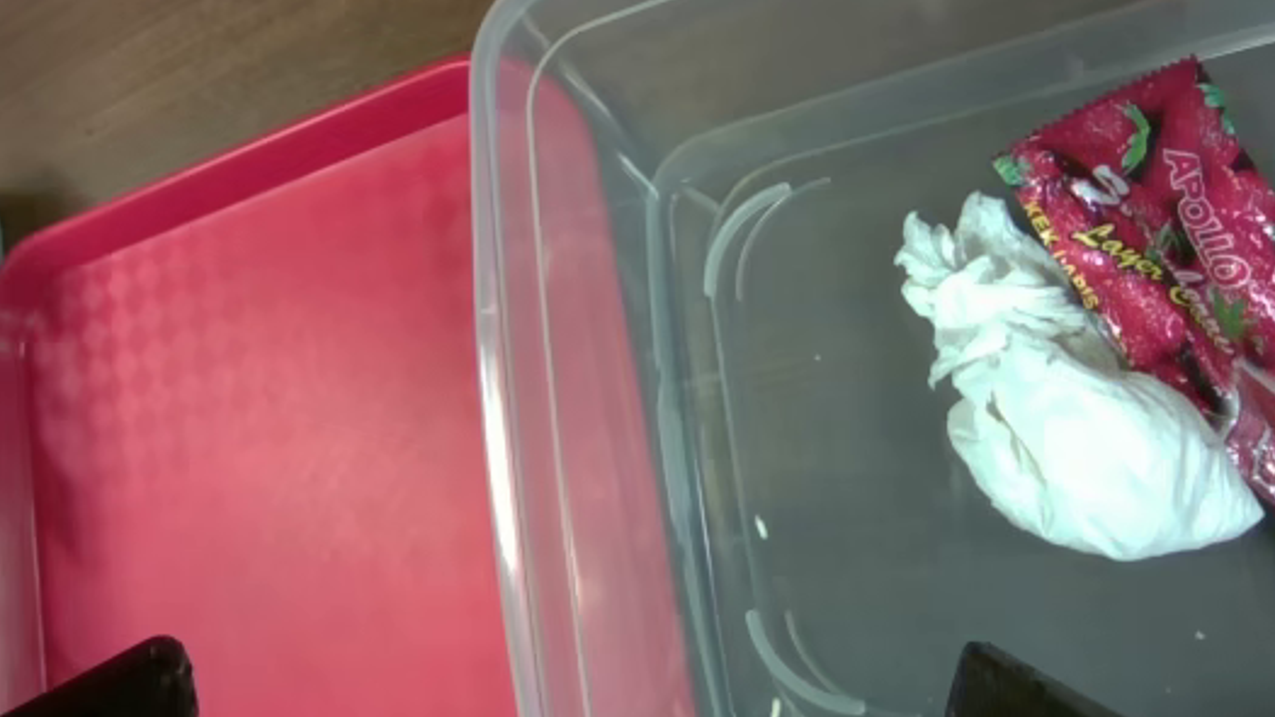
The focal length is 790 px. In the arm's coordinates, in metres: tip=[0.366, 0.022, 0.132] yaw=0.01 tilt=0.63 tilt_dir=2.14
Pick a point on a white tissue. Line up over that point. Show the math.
White tissue: at (1089, 448)
Going straight down, the gripper lands at: (746, 557)
Error right in the picture ≈ 0.075 m
Error up in the picture ≈ 0.029 m
Picture right, in the arm's axes = (cos(yaw), sin(yaw)) = (cos(0.01), sin(0.01)) = (1.000, 0.010)
Picture up, in the arm's axes = (-sin(yaw), cos(yaw)) = (-0.010, 1.000)
Move = error right × picture right + error up × picture up = 0.075 × (1.000, 0.010) + 0.029 × (-0.010, 1.000) = (0.075, 0.030) m
Goal = tip + move = (0.366, 0.022) + (0.075, 0.030) = (0.441, 0.052) m
Length of the move = √(0.075² + 0.030²) = 0.081 m
Lined up to begin with (within 0.02 m)? 0.081 ≥ 0.02, so no
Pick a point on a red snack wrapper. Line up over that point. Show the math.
Red snack wrapper: at (1179, 246)
Going straight down, the gripper lands at: (746, 557)
Error right in the picture ≈ 0.100 m
Error up in the picture ≈ 0.075 m
Picture right, in the arm's axes = (cos(yaw), sin(yaw)) = (cos(0.01), sin(0.01)) = (1.000, 0.010)
Picture up, in the arm's axes = (-sin(yaw), cos(yaw)) = (-0.010, 1.000)
Move = error right × picture right + error up × picture up = 0.100 × (1.000, 0.010) + 0.075 × (-0.010, 1.000) = (0.099, 0.076) m
Goal = tip + move = (0.366, 0.022) + (0.099, 0.076) = (0.465, 0.098) m
Length of the move = √(0.099² + 0.076²) = 0.125 m
Lined up to begin with (within 0.02 m)? 0.125 ≥ 0.02, so no
